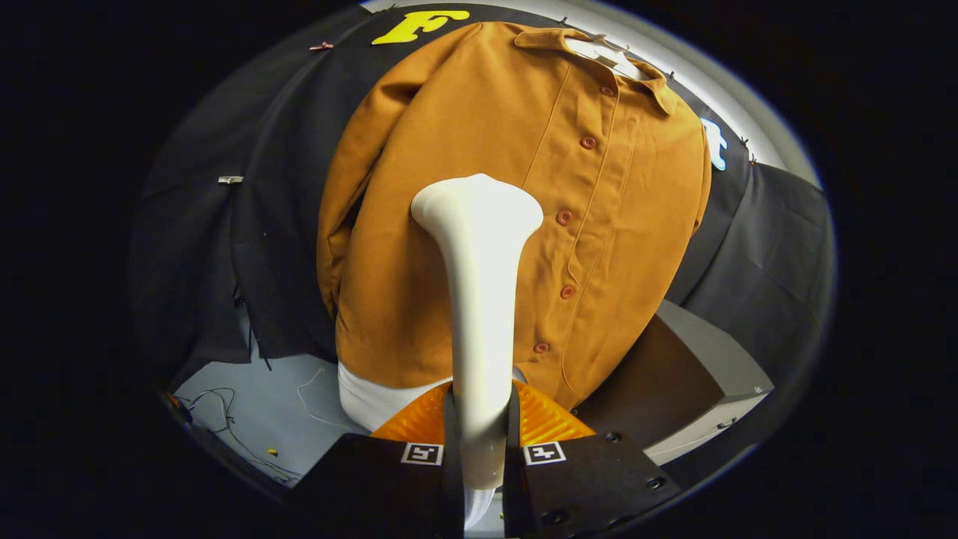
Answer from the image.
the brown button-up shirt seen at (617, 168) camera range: 19.6 centimetres.
